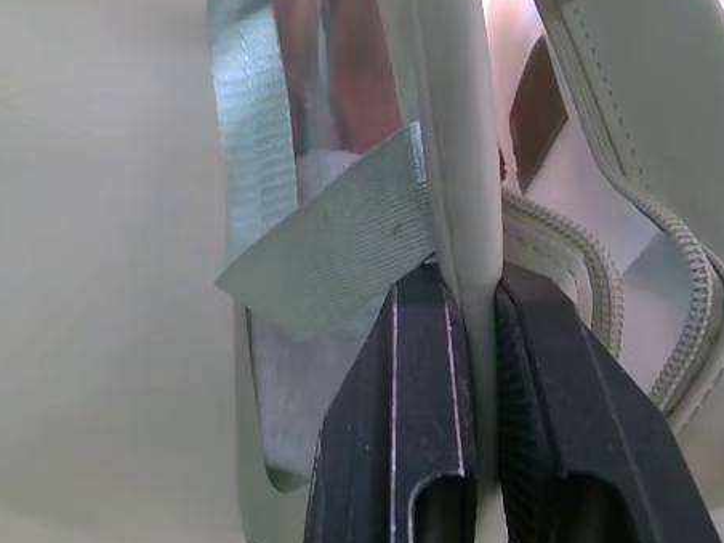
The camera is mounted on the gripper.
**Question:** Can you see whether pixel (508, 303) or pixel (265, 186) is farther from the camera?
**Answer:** pixel (265, 186)

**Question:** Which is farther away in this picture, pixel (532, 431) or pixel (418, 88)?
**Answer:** pixel (418, 88)

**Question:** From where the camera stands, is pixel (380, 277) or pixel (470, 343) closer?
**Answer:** pixel (470, 343)

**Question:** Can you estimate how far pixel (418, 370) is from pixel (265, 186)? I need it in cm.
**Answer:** 11.9

